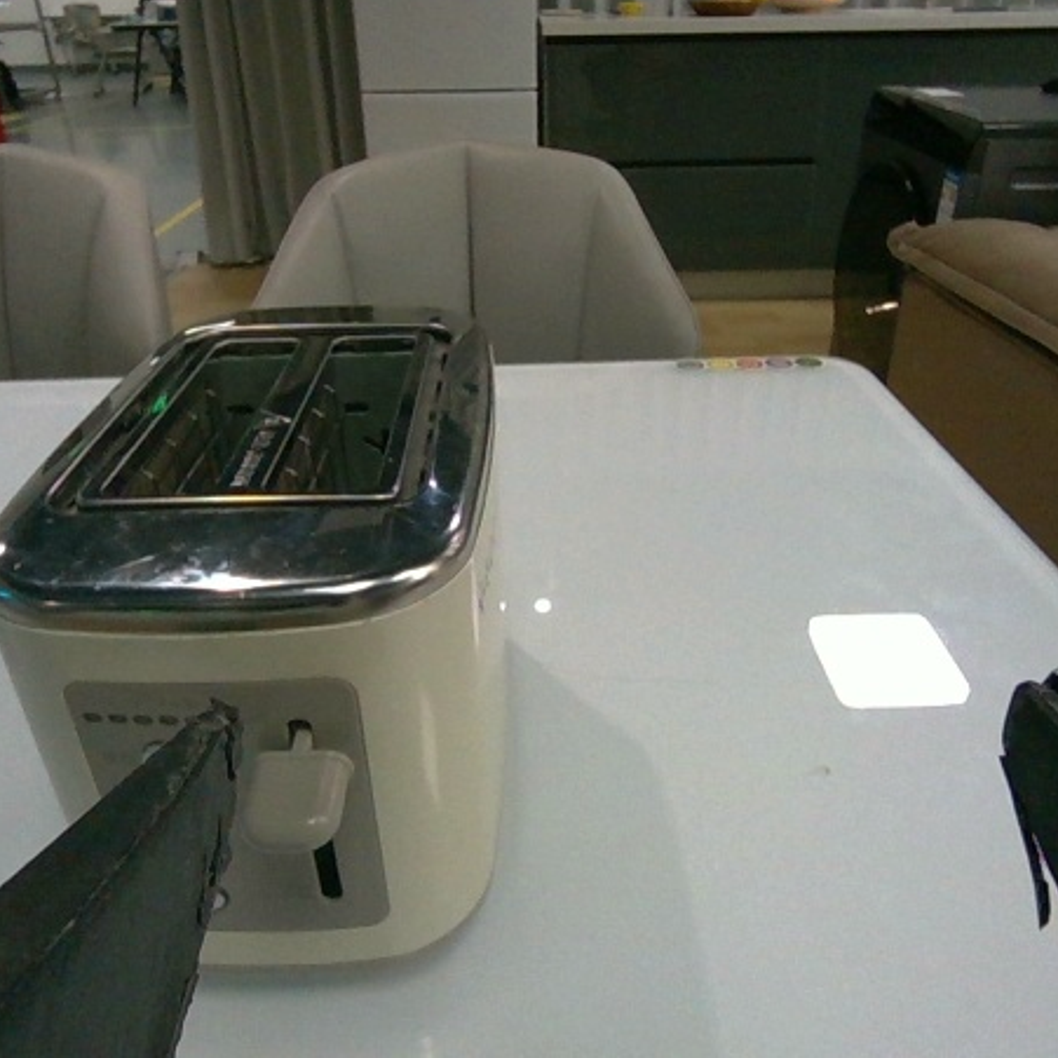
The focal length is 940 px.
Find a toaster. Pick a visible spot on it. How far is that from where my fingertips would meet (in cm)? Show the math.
Where the fingertips would meet: pixel (581, 715), depth ~ 10.0 cm
Toaster: pixel (259, 639), depth ~ 25.2 cm
Forward = object depth - fingertip depth = 25.2 - 10.0 = 15.2 cm
Right of the fingertips ~ -7.5 cm
Down from the fingertips ~ 1.3 cm
Total distance = sqrt(forward**2 + right**2 + down**2) = sqrt(15.2**2 + (-7.5)**2 + 1.3**2) = 17.0 cm
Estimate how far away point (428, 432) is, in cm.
32.8
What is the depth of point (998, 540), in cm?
60.8
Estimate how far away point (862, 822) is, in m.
0.414
